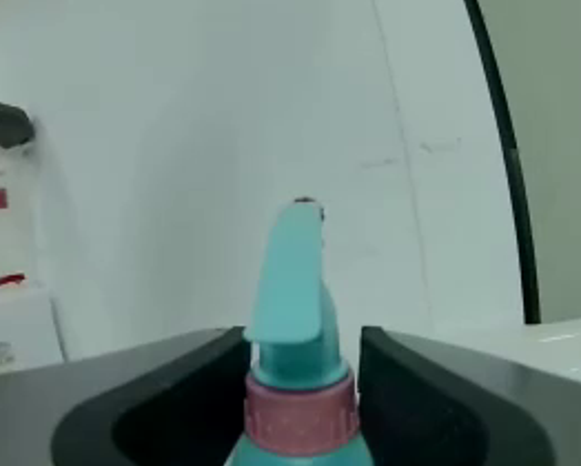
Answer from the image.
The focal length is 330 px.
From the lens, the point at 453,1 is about 0.269 metres away.
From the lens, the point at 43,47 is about 0.763 metres away.
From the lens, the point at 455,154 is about 0.302 metres away.
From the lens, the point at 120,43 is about 0.554 metres away.
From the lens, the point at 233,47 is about 0.417 metres away.
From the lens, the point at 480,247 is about 0.306 metres away.
